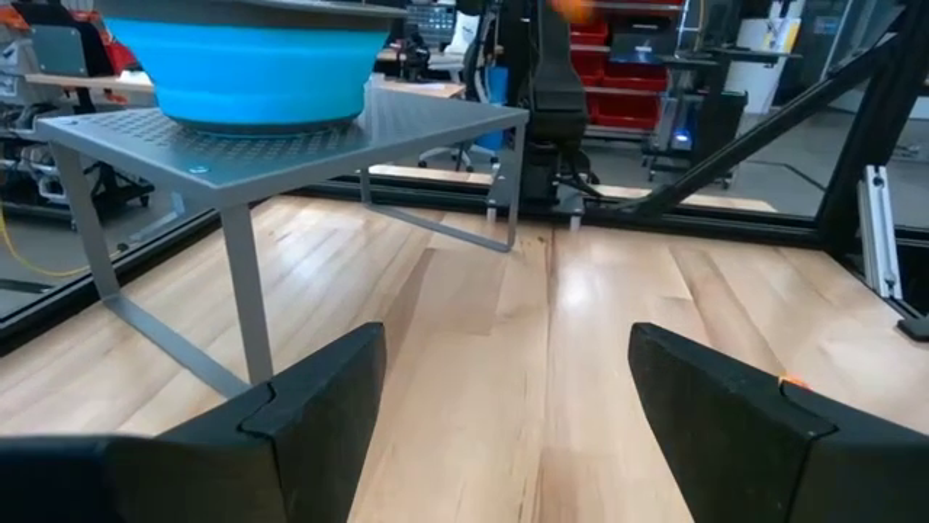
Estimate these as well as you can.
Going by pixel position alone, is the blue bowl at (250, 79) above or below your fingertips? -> Above.
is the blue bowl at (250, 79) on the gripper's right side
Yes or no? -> No.
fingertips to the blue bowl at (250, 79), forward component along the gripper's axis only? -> 7.9 in.
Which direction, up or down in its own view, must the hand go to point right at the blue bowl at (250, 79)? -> Up.
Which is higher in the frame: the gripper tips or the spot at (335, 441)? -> The gripper tips.
